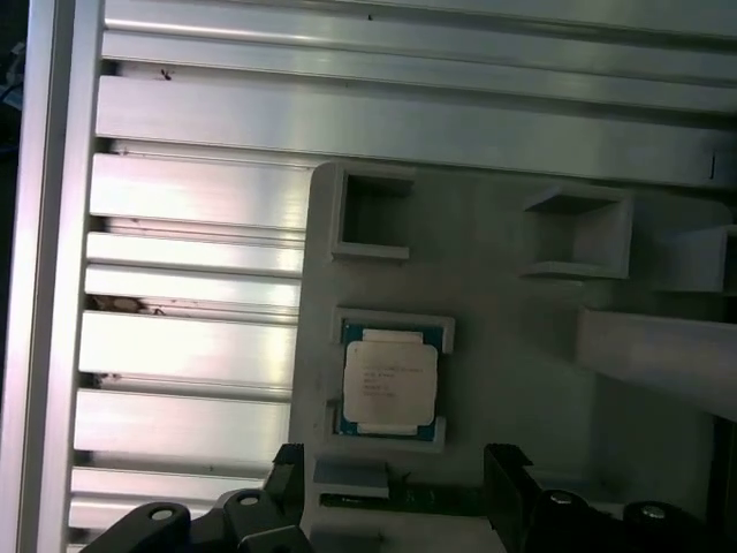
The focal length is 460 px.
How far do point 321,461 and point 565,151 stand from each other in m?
0.200

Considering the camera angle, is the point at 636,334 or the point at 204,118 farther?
the point at 204,118

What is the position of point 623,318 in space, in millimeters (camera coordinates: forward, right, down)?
(196, 111, 15)

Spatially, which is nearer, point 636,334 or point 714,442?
point 636,334

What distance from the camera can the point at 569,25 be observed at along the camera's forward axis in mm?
235

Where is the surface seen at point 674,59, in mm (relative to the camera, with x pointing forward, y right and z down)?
(237, 161, -117)

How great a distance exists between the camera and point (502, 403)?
22.8 centimetres

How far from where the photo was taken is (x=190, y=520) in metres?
0.099

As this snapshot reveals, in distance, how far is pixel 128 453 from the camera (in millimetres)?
231

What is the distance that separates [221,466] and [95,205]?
0.481 ft

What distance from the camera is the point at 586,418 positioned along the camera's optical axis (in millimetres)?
230

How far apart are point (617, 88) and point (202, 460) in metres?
0.288

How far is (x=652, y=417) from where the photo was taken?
0.231 m

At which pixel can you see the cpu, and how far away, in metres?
(390, 384), 0.212 metres

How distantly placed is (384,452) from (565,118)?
0.194m

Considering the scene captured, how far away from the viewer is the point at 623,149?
235 millimetres

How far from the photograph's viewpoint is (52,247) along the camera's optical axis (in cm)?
22.8
